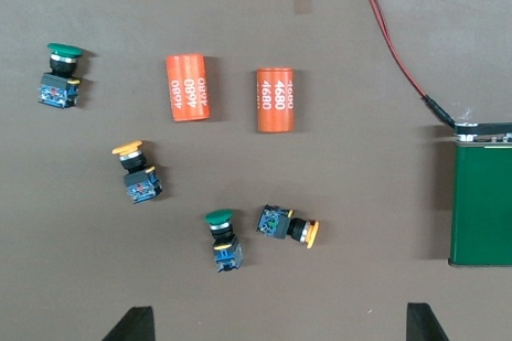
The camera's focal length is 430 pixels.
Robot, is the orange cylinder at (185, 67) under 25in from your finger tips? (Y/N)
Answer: Y
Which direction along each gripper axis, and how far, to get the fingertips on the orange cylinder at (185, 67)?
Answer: left by 5.6in, up by 5.3in, forward by 14.6in
